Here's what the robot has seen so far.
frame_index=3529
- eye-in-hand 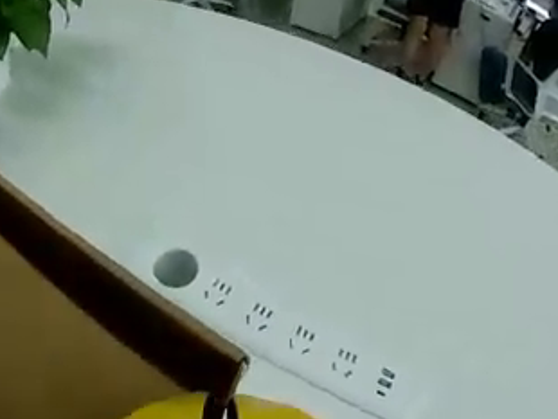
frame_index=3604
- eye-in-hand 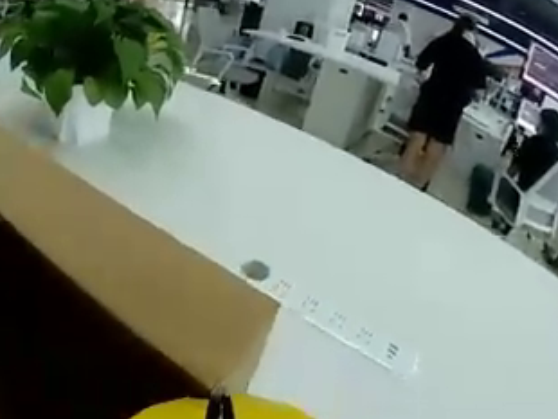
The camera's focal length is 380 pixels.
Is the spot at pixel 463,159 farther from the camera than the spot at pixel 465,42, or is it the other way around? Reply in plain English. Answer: Farther: the spot at pixel 463,159
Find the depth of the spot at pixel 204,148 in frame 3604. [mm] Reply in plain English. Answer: The spot at pixel 204,148 in frame 3604 sits about 775 millimetres away.
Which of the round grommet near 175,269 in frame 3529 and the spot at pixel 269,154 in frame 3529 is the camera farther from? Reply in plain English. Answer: The spot at pixel 269,154 in frame 3529.
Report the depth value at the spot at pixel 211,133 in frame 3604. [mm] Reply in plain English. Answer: Looks like 854 millimetres.
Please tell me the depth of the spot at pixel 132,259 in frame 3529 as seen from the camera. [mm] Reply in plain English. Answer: Looks like 330 millimetres.
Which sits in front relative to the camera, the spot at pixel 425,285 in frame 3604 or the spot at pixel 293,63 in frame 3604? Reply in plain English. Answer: I'd say the spot at pixel 425,285 in frame 3604.
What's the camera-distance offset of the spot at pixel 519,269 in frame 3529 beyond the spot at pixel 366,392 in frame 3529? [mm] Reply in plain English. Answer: Around 139 millimetres deeper.
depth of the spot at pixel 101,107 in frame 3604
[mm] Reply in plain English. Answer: Roughly 659 millimetres from the viewpoint.
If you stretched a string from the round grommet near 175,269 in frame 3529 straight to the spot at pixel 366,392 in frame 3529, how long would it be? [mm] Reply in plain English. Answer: 204 millimetres
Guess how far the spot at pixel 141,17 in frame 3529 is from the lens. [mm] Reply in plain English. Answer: Estimated at 730 millimetres.
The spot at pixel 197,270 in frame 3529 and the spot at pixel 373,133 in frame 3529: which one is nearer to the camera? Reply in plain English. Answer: It's the spot at pixel 197,270 in frame 3529.
